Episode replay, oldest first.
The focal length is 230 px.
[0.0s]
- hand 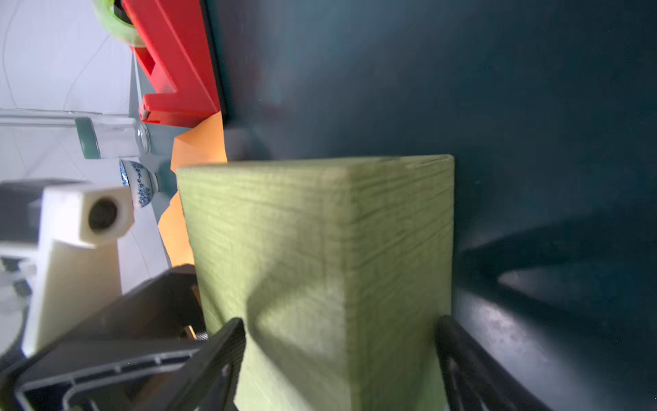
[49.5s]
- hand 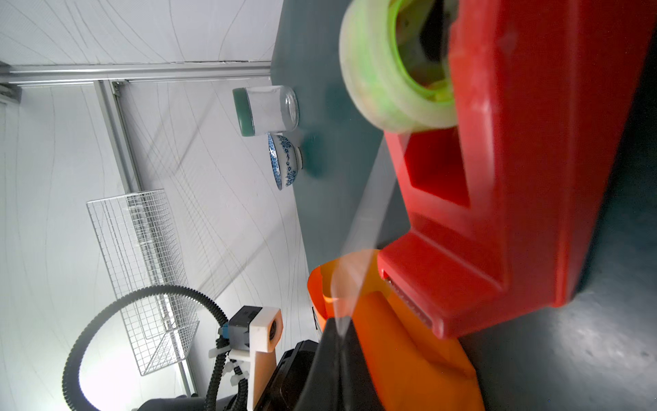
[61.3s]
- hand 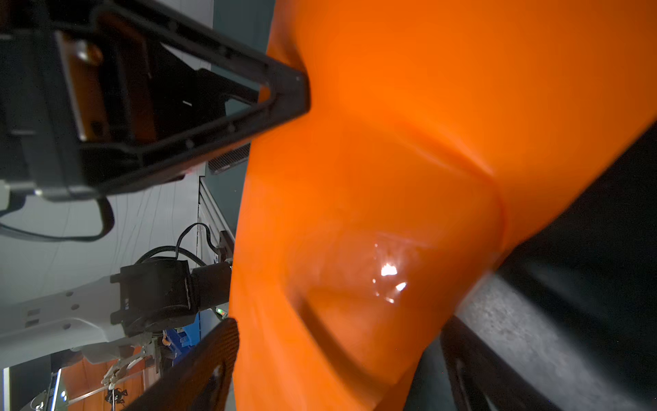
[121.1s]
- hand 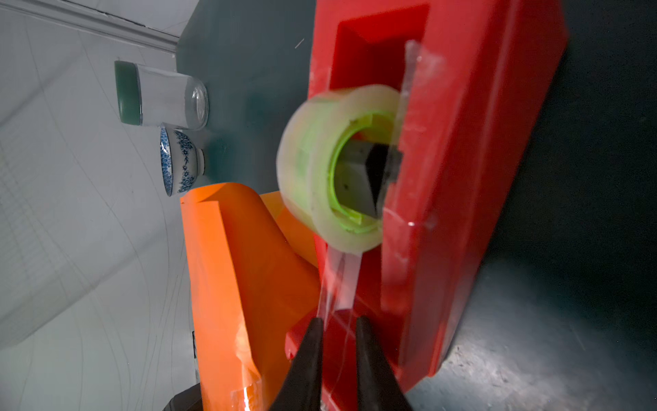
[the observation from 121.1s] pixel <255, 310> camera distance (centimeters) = 12.4
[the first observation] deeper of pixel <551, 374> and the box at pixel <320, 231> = pixel <551, 374>
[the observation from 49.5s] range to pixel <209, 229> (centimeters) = 66.7
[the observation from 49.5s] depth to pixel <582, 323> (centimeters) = 9.8
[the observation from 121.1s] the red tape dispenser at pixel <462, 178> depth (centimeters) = 6.2
